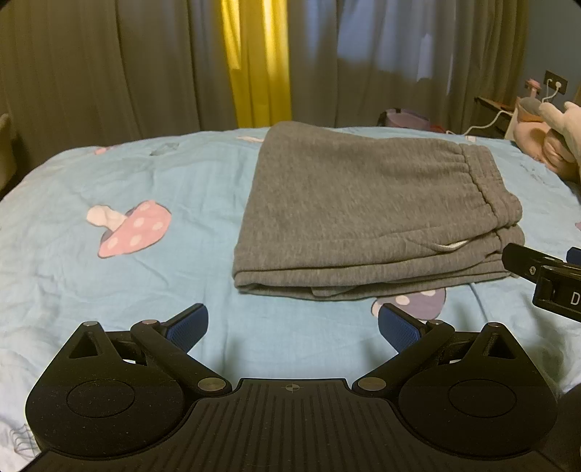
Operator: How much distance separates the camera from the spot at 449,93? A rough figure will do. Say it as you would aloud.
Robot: one hundred five centimetres
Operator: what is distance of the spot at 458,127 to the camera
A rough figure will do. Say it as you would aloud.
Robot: one hundred sixteen centimetres
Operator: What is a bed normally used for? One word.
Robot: Sleeping
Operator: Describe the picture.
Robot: A folded grey-brown cloth lies on a bed with a light blue, mushroom-patterned sheet, with black gripper parts in the foreground and curtains behind.
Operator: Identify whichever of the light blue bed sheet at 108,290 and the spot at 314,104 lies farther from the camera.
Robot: the spot at 314,104
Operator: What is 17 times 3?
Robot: 17 times 3 is 51.
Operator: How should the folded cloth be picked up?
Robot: Support it from underneath, keeping it folded.
